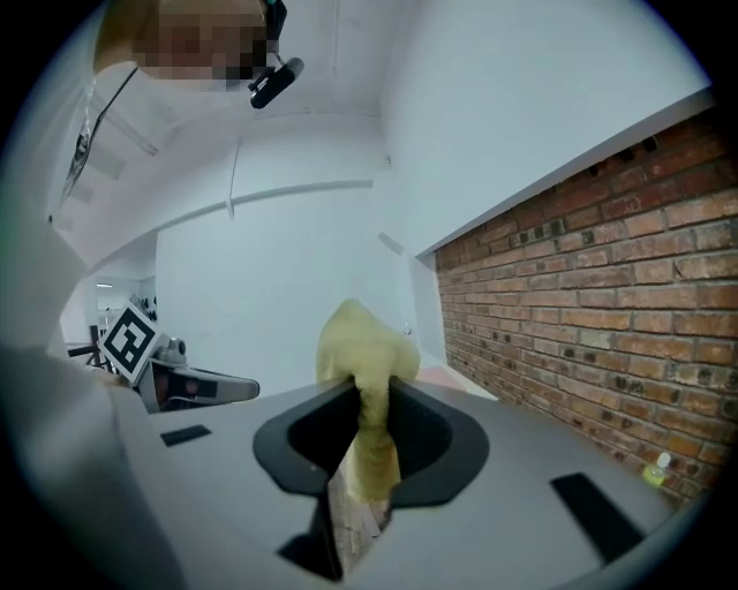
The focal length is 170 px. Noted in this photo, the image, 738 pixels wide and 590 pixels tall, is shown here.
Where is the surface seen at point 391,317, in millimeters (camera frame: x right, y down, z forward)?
(156, 188, 1339)

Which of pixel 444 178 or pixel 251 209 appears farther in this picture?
pixel 251 209

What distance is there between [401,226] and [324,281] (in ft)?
2.393

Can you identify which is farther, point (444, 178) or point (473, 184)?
point (444, 178)

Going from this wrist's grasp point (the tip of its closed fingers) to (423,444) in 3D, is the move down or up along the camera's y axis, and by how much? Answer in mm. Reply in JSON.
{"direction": "down", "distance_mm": 20}

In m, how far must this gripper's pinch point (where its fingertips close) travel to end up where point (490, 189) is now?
0.686

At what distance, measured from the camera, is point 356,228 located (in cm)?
136.2

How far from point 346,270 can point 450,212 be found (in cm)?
85.0

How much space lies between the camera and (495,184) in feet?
1.468

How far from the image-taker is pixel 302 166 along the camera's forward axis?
50.10 inches

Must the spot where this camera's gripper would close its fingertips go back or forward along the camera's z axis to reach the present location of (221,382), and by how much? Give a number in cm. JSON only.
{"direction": "forward", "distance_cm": 3.8}

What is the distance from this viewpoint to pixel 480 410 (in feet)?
0.192

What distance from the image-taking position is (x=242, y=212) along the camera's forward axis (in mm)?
1240

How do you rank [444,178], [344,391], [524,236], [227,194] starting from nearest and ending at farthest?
[344,391]
[524,236]
[444,178]
[227,194]

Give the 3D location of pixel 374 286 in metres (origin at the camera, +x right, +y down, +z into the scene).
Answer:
(0.021, -0.055, 1.351)

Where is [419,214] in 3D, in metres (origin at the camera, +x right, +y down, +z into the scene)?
(0.306, -0.505, 1.041)

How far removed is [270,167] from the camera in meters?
1.233

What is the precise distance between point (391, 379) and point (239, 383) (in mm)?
186

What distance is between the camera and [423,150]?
0.810m

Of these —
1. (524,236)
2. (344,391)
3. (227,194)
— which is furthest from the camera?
(227,194)

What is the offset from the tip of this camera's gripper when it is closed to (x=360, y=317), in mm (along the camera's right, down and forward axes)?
(-1, -36, 15)

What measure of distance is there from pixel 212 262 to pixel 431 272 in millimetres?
1838

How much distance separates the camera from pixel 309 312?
50.61 inches

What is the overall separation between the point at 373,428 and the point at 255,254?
1.544 meters

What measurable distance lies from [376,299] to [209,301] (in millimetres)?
1442

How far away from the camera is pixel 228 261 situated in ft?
3.976

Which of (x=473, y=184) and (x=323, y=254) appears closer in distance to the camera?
(x=473, y=184)
